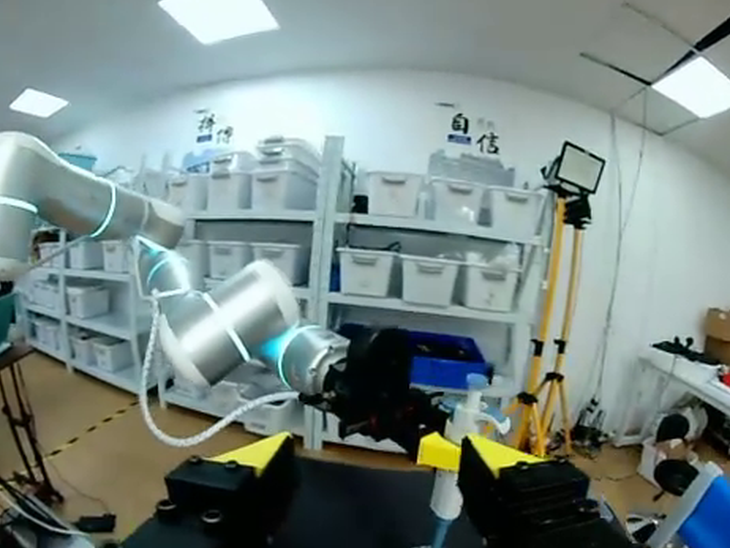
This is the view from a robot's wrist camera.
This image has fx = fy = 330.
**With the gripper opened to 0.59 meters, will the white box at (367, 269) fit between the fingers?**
Yes.

